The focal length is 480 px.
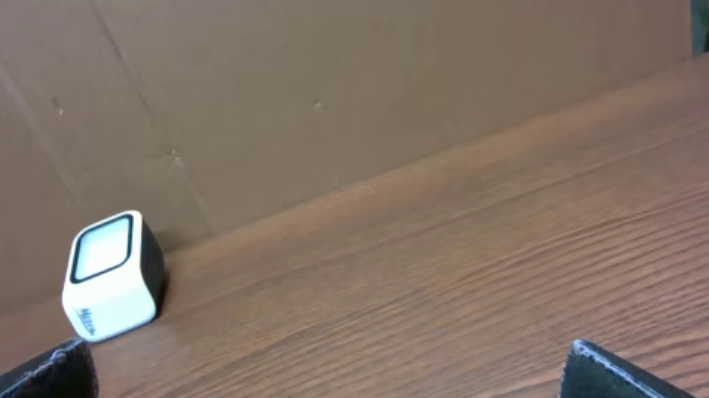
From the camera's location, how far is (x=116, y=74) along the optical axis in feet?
1.81

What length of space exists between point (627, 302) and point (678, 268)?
46mm

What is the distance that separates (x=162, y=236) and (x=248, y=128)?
0.648 feet

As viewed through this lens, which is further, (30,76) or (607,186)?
(30,76)

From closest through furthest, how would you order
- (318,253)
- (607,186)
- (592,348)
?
(592,348)
(607,186)
(318,253)

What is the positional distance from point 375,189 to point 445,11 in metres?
0.23

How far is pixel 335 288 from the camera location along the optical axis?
1.471 ft

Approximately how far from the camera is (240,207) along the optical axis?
25.16 inches

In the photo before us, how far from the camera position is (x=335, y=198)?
2.022ft

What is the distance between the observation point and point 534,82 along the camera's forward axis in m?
0.61

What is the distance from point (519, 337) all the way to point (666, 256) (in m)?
0.12

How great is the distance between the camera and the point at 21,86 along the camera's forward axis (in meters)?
0.54

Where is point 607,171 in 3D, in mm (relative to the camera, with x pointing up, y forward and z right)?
(26, 470, 239)

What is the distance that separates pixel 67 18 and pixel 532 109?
0.57 m

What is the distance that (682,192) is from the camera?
1.339 ft

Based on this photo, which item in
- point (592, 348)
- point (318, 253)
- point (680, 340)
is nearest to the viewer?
point (592, 348)

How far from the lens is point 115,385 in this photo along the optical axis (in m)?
0.43

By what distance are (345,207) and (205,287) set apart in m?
0.19

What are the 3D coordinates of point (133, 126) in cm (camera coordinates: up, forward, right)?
(8.9, 57.8, -27.4)

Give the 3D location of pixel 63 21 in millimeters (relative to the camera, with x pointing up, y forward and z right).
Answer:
(201, 518, -329)

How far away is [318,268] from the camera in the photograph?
0.49 metres

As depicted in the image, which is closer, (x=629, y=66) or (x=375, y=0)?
(x=375, y=0)

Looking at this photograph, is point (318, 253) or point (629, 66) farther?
point (629, 66)
